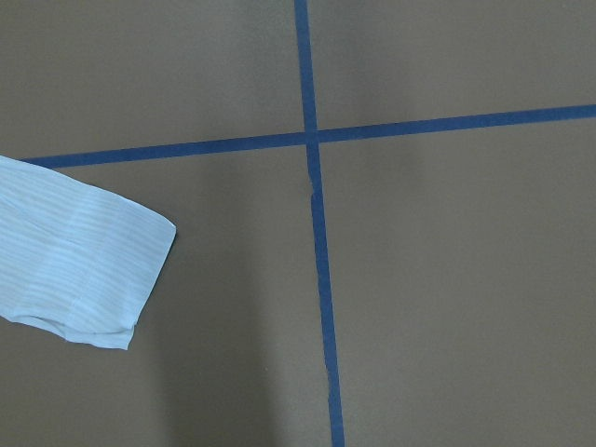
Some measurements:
Query: What's the range from the camera to the spot at 91,350?
A: 34.6 cm
B: 61.2 cm
Result: A
Query: distance camera the spot at 403,169
A: 33.8 cm
B: 17.2 cm
Result: A
Query: What is the Euclidean distance between the spot at 91,350 and the spot at 403,169?
A: 28.8 cm
B: 14.4 cm
Result: A
Query: How far into the scene is the spot at 331,393, counting from the camera?
A: 20.3 cm
B: 34.2 cm
Result: B
Query: Camera-to-spot at 505,228 range?
A: 15.8 cm
B: 71.8 cm
C: 33.7 cm
D: 7.4 cm
Result: C
Query: camera to the spot at 218,197 distance pls
A: 11.7 cm
B: 16.7 cm
C: 23.9 cm
D: 34.2 cm
Result: D
